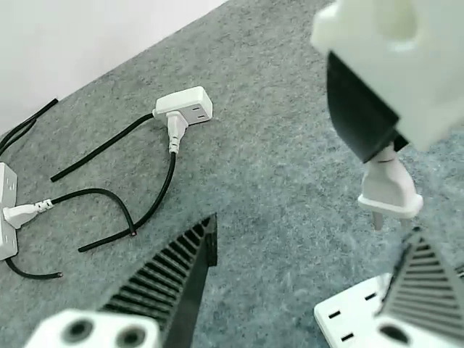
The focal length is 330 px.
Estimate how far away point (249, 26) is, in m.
0.37
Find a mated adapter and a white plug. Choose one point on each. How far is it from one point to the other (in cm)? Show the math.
Mated adapter: pixel (189, 108), depth ≈ 29.6 cm
White plug: pixel (388, 194), depth ≈ 12.7 cm
Difference across the image ≈ 11.9 cm
Depth difference = 29.6 - 12.7 = 16.9 cm
Distance = sqrt(difference across the image^2 + depth difference^2) = sqrt(11.9^2 + 16.9^2) = 20.7 cm
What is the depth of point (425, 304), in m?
0.08
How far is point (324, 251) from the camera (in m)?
0.21
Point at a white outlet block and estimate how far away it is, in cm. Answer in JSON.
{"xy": [352, 319], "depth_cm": 17.1}
